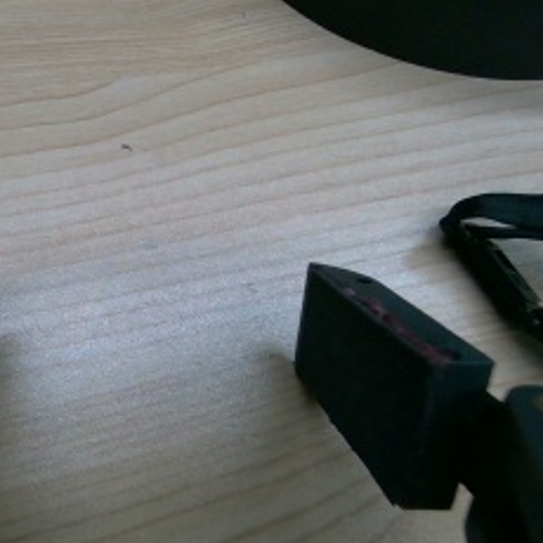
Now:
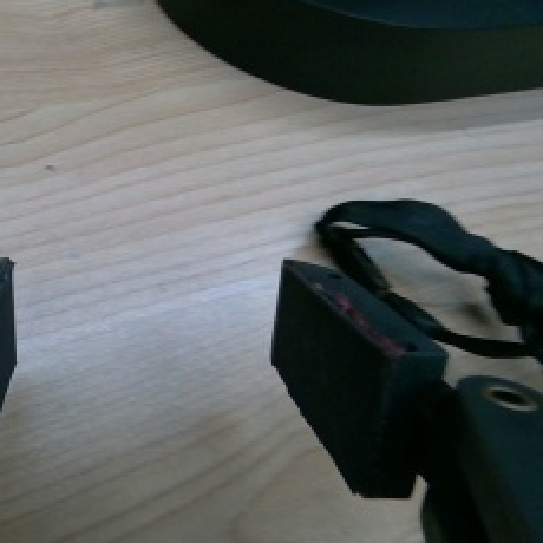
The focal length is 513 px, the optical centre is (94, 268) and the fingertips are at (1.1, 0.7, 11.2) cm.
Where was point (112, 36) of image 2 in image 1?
[198, 3]
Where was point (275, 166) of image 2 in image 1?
[387, 150]
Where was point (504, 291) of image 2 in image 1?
out of view
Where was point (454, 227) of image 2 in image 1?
out of view
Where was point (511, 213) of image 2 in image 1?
out of view
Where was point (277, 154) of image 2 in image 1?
[391, 137]
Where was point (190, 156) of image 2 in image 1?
[286, 138]
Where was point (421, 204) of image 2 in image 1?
out of view
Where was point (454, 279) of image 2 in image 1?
out of view
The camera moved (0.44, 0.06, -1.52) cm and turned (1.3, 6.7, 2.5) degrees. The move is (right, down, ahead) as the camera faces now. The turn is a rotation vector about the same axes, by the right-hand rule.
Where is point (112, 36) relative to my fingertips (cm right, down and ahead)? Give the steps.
Match in image 1: (198, 3)
Lens distortion: small, but there's too little parallax to triangulate reliably
Depth ≈ 18.6 cm
Right of the camera = (x - centre x) × depth / focal length = (112 - 94) × 18.6 / 513 = 0.7 cm
Down from the camera = (y - centre y) × depth / focal length = (36 - 268) × 18.6 / 513 = -8.4 cm
From the fingertips = (right, down, depth) - fingertips = (0.7, -8.4, 18.6) - (1.1, 0.7, 11.2) = (-0.4, -9.1, 7.4) cm
Is that point where the fingertips would close? no
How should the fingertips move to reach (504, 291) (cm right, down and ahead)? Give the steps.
Match in image 1: out of view, so can't triangulate
Depth ≈ 12.5 cm
Right of the camera = (x - centre x) × depth / focal length = (504 - 94) × 12.5 / 513 = 10.0 cm
Down from the camera = (y - centre y) × depth / focal length = (291 - 268) × 12.5 / 513 = 0.6 cm
From the fingertips = (right, down, depth) - fingertips = (10.0, 0.6, 12.5) - (1.1, 0.7, 11.2) = (8.9, -0.1, 1.3) cm
Is that point where the fingertips would close? no
